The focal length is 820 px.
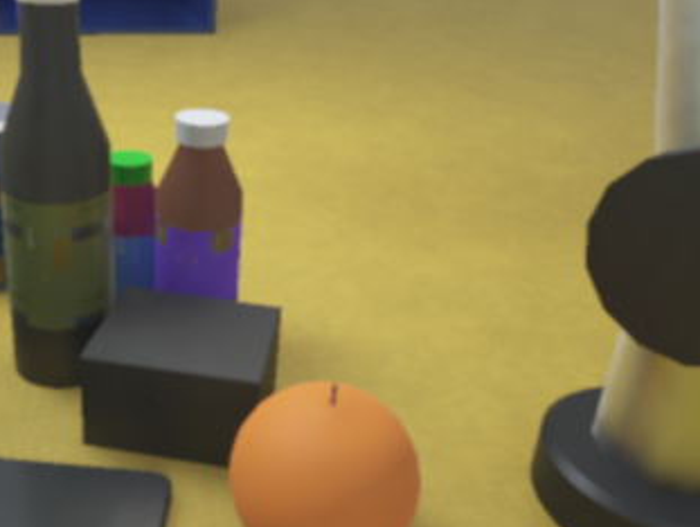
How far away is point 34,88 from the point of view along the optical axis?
0.391m

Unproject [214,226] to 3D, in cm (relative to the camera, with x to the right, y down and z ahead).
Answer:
(-7.8, -2.1, 46.0)

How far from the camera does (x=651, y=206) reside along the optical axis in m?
0.343

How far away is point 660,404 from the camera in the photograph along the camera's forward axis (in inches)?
14.93

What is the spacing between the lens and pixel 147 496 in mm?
378

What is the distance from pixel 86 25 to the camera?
134.5cm

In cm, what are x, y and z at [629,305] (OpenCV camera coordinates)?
(11.4, 1.7, 36.0)

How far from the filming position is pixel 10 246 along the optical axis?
424mm

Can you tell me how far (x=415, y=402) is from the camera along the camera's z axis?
490 millimetres

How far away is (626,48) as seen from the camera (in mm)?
1596

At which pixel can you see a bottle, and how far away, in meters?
(55, 185), 0.402 meters
